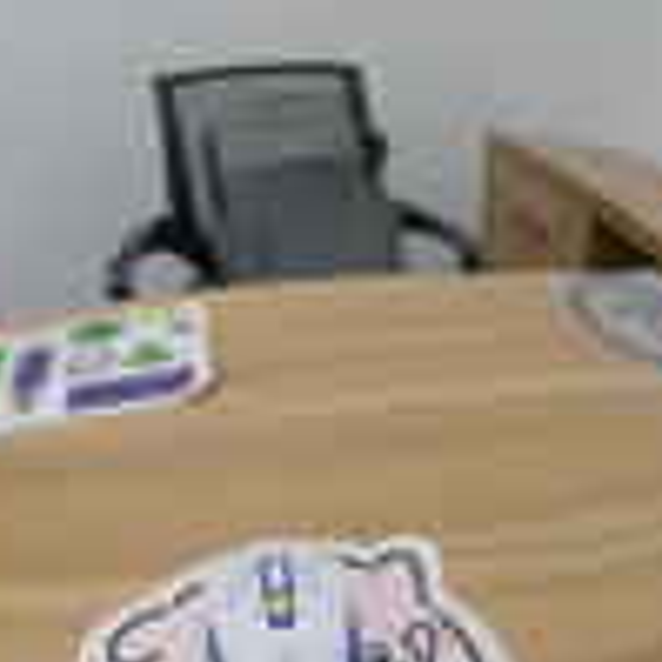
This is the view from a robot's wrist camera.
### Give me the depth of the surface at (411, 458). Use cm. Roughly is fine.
Close to 34 cm.

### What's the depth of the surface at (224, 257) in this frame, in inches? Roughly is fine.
It's 42 in away.

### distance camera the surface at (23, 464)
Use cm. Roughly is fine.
The camera is 33 cm from the surface at (23, 464).

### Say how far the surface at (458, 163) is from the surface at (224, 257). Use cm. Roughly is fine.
Approximately 93 cm.

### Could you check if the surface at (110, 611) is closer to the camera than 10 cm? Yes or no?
no

